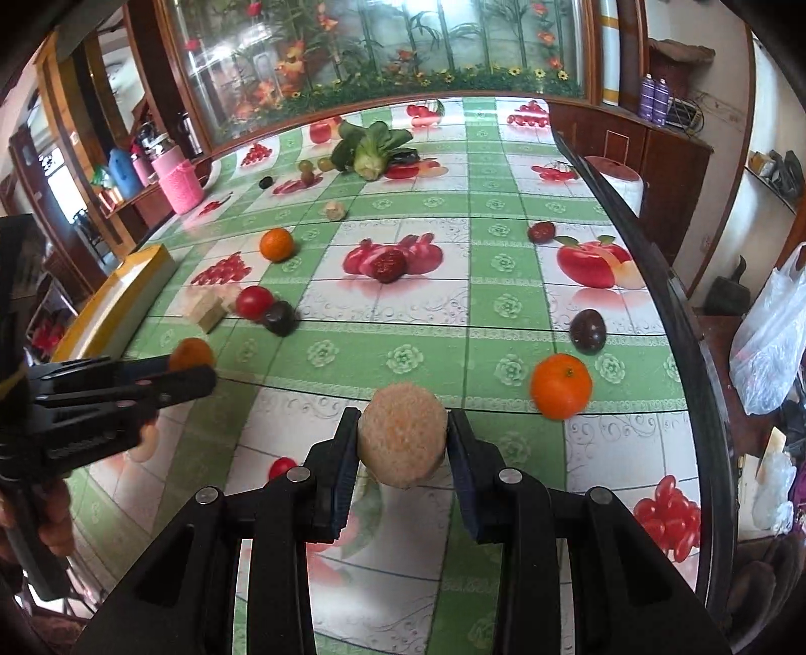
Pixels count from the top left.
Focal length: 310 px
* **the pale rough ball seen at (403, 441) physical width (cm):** 3
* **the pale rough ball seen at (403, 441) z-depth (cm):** 10
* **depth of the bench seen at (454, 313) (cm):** 21
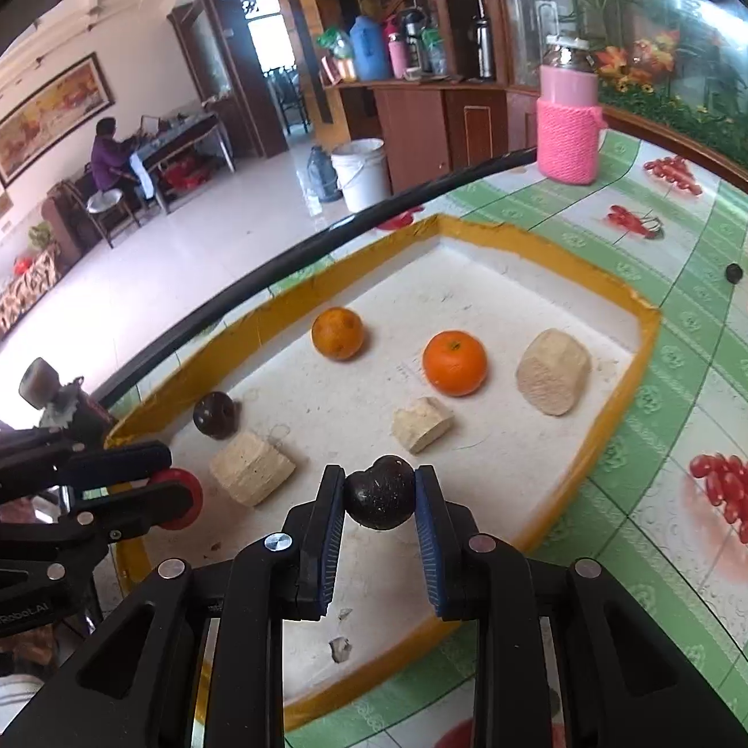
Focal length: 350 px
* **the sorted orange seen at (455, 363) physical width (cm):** 4
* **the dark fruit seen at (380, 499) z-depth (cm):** 11
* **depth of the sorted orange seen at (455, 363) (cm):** 18
